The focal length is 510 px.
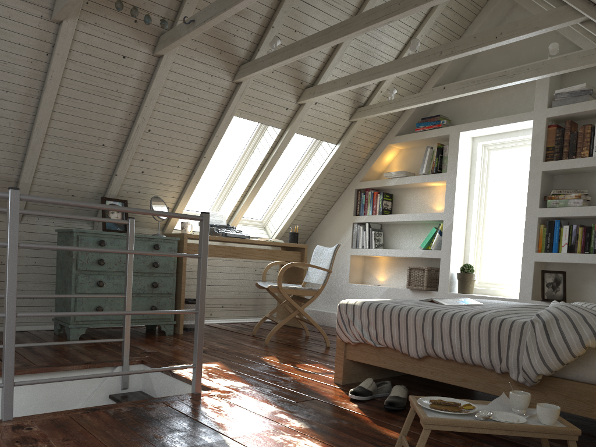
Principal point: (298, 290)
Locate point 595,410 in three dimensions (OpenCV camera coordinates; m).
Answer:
(1.03, 0.42, 1.78)

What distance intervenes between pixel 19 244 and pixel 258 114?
2.54 metres

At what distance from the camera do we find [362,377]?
2.77 metres

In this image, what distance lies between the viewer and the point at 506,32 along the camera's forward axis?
273cm

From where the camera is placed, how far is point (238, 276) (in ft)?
16.6

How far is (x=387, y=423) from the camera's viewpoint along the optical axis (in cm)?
205

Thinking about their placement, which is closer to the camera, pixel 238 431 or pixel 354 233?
pixel 238 431

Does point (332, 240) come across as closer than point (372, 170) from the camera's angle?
No

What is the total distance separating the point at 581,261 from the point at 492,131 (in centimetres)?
130

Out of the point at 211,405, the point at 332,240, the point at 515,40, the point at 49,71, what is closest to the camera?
the point at 211,405

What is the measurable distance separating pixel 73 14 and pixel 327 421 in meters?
2.57

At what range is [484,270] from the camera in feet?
14.5

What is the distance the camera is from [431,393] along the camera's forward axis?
8.52ft

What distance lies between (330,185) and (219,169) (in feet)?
3.66

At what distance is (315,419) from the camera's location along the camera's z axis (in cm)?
205

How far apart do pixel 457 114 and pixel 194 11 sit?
2420 millimetres

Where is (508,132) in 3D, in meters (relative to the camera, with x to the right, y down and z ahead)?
(1.69, -1.26, 4.10)

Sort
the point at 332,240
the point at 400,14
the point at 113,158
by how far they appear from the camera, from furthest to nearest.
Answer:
the point at 332,240 > the point at 113,158 > the point at 400,14

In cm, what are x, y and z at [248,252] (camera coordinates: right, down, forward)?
(-43, -33, 451)

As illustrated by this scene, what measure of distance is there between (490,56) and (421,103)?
36.3 inches

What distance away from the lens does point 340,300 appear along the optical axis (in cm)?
521

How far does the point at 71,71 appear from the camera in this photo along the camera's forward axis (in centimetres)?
309

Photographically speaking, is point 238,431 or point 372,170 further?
point 372,170
